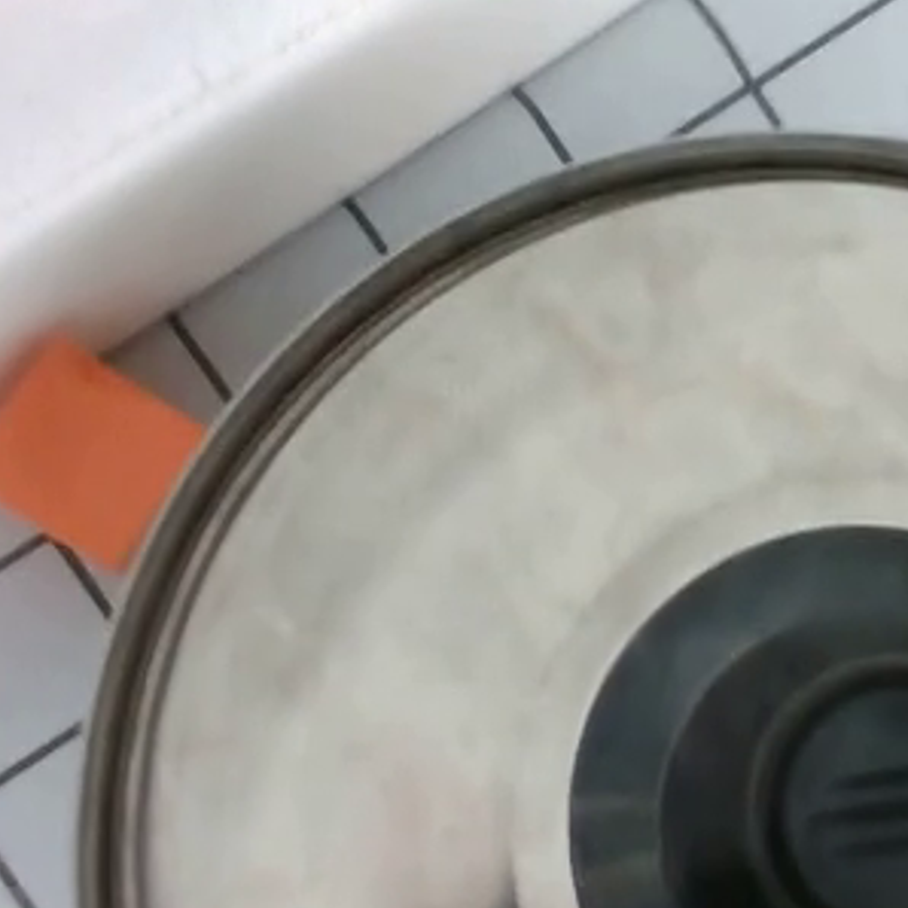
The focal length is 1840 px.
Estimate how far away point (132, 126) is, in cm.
30.2
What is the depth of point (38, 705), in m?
0.370
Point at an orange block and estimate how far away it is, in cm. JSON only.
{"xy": [77, 452], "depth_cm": 35.4}
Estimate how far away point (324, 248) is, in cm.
39.0
